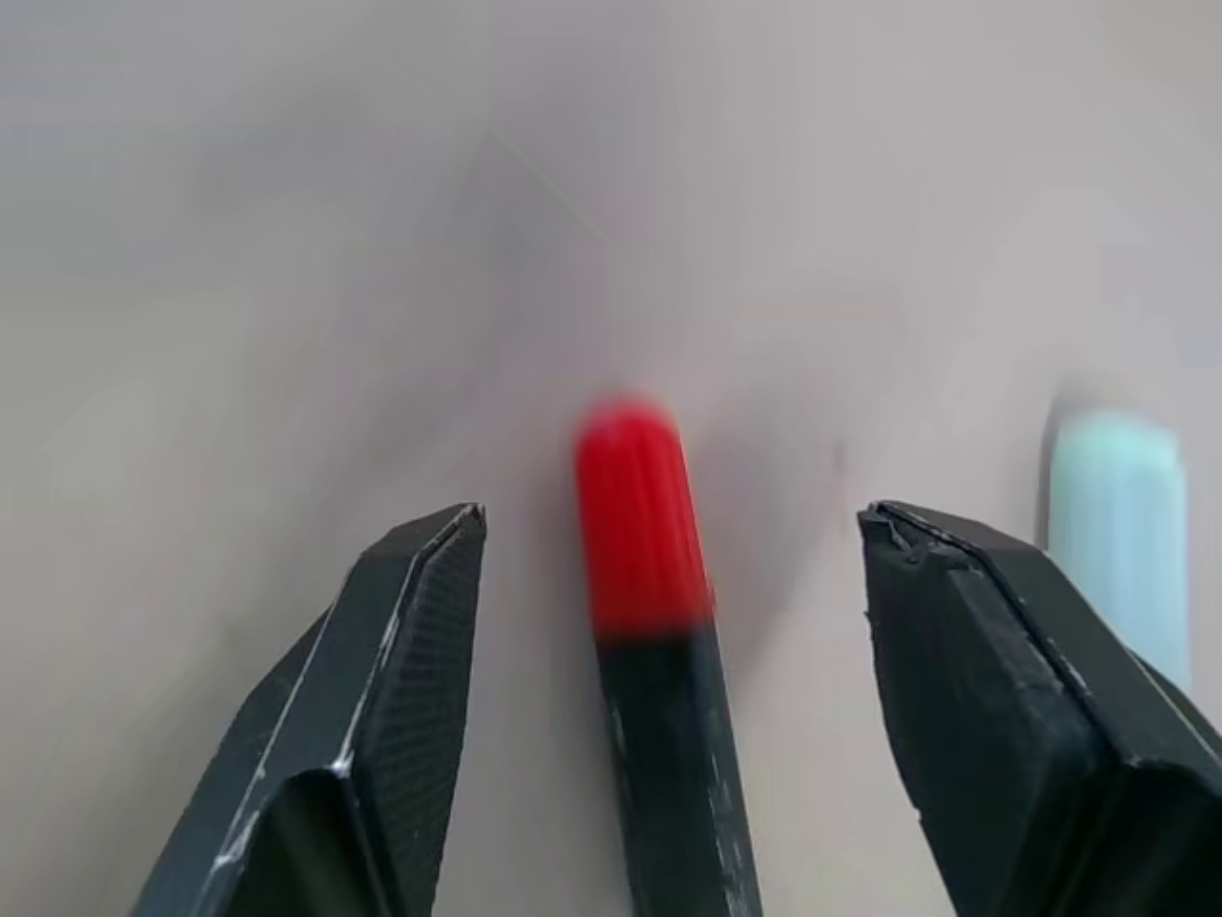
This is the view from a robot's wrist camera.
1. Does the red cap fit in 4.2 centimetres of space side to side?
yes
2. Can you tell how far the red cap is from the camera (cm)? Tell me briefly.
Depth: 11 centimetres.
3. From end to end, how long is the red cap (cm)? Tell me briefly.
Looks like 4 centimetres.
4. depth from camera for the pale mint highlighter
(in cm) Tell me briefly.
Close to 16 centimetres.
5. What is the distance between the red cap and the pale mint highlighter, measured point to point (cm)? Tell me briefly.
Roughly 11 centimetres.
